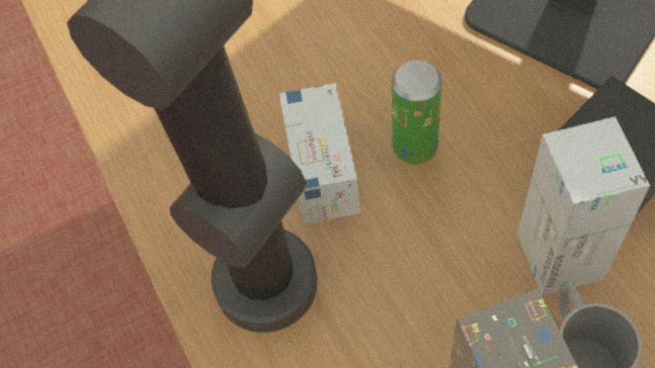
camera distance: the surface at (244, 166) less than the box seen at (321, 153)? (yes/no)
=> yes
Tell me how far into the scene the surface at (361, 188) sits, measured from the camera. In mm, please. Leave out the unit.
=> 998
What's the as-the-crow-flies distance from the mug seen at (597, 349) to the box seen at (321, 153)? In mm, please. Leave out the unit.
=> 348
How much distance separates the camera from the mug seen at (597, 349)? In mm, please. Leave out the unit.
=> 880
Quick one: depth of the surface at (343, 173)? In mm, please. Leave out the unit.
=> 920
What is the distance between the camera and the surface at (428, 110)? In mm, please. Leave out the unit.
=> 915
